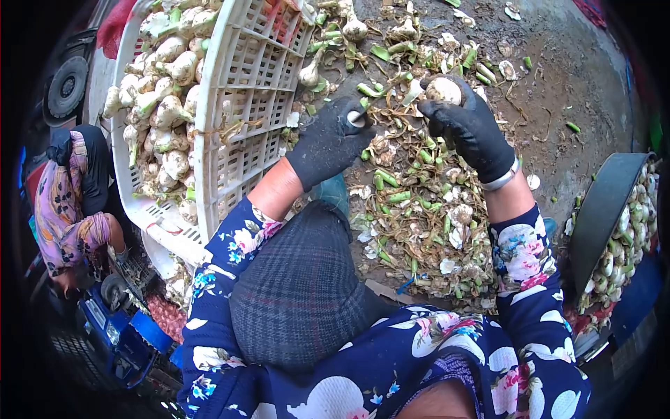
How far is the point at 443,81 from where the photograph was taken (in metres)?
0.196

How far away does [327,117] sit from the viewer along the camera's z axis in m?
0.222

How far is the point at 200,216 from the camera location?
9.59 inches

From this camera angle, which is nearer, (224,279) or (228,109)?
(224,279)

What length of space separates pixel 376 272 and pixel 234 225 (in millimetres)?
484

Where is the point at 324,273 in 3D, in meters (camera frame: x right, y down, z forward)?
(-0.025, 0.063, 0.208)

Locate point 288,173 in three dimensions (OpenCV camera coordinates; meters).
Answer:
(-0.069, -0.043, 0.235)

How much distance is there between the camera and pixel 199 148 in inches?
7.79

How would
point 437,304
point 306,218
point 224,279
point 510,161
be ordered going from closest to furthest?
point 510,161, point 224,279, point 306,218, point 437,304

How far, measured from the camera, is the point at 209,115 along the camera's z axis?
0.635ft

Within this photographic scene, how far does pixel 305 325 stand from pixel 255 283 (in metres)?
0.064

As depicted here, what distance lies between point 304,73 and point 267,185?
26.9cm

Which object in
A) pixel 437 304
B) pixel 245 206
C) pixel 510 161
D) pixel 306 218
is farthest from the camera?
pixel 437 304

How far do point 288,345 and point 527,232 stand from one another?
0.274 metres

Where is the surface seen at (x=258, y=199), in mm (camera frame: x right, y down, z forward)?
(-108, -14, 239)

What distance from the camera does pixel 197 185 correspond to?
0.726ft

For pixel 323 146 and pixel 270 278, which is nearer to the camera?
pixel 270 278

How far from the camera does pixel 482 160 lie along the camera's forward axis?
200 mm

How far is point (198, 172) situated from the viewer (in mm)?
213

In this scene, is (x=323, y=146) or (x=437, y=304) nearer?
(x=323, y=146)

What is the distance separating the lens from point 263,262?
212 millimetres

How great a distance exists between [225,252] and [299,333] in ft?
0.469

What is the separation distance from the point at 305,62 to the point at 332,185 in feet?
0.947
